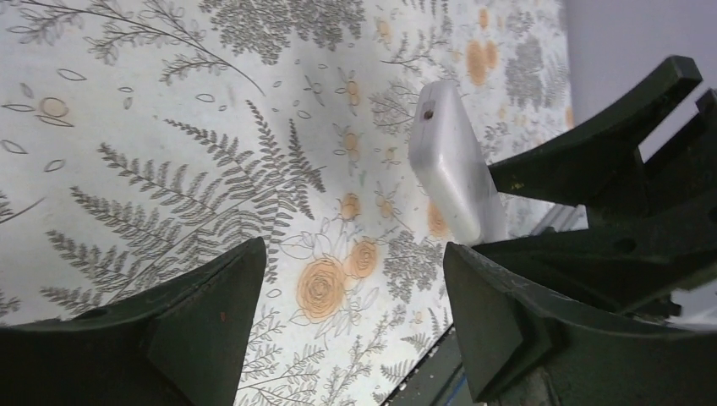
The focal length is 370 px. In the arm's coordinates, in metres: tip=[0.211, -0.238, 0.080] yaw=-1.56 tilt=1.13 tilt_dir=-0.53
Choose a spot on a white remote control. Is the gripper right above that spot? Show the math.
White remote control: pixel (446, 160)
Where the gripper would land: (260, 242)
Offset right in the image: about 0.032 m
Offset up in the image: about 0.040 m
Image right, in the arm's axes = (cos(yaw), sin(yaw)) = (cos(-1.56), sin(-1.56)) = (0.011, -1.000)
Image up, in the arm's axes = (-sin(yaw), cos(yaw)) = (1.000, 0.011)
Move = offset right * image right + offset up * image up = 0.032 * (0.011, -1.000) + 0.040 * (1.000, 0.011) = (0.040, -0.032) m
Goal = tip + move = (0.211, -0.238) + (0.040, -0.032) = (0.251, -0.270) m
Distance to move = sqrt(0.040^2 + (-0.032)^2) = 0.051 m
Lined up (within 0.02 m)? 0.051 >= 0.02, so no
